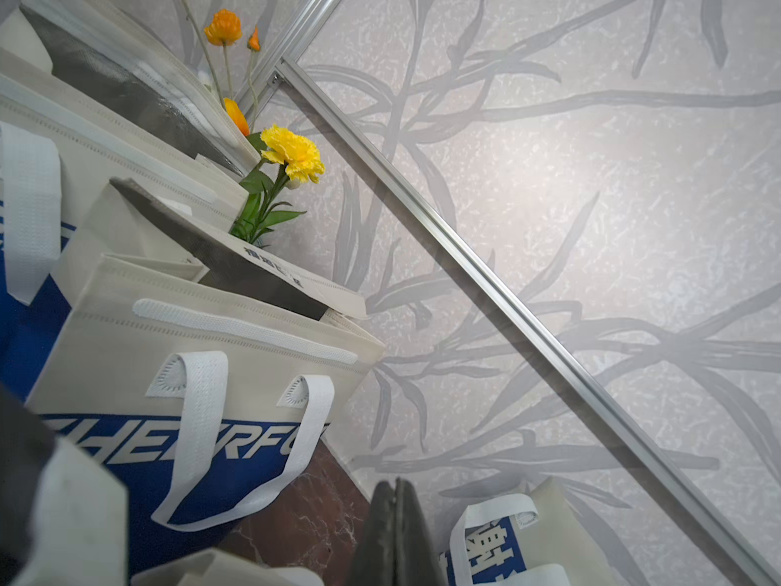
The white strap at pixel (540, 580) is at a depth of 36 cm.
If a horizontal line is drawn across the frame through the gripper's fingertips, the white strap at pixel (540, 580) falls below it.
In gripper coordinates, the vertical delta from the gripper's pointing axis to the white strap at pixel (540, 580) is 32 cm down.
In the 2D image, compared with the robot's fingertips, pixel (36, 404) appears higher.
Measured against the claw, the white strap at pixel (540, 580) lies right.
